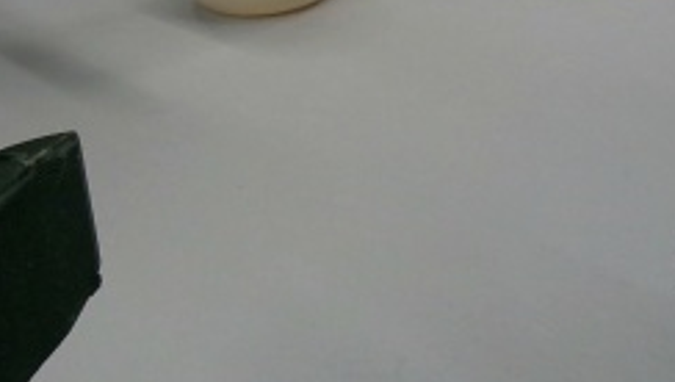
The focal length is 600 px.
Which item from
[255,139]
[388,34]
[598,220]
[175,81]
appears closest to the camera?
[598,220]

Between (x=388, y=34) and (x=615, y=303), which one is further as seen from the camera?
(x=388, y=34)

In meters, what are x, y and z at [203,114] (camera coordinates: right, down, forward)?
(-0.063, -0.036, 0.285)

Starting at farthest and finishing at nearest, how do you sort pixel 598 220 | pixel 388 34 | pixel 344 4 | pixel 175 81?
pixel 344 4, pixel 388 34, pixel 175 81, pixel 598 220

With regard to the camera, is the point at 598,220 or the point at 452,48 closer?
the point at 598,220

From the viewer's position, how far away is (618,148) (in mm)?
237

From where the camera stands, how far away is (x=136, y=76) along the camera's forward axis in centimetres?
32.6

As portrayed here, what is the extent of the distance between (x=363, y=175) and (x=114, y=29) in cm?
23.1

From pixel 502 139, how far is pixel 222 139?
0.121 meters

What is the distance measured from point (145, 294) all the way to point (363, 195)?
0.277 ft

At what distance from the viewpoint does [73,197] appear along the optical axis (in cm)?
8.2

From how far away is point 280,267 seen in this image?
0.201m

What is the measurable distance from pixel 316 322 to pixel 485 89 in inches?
6.05

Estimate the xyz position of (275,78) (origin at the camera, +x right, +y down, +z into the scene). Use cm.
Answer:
(-3.2, -5.8, 30.9)

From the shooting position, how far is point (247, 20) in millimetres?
376

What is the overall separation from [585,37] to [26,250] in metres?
0.312

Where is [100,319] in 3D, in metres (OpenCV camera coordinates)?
(-0.073, 0.040, 0.190)

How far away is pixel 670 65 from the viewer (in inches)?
11.24

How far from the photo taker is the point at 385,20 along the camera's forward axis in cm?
35.9

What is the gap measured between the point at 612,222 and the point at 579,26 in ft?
0.558

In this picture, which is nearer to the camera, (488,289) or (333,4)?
(488,289)

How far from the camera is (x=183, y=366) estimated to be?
0.173 metres

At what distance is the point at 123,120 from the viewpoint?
0.946 feet
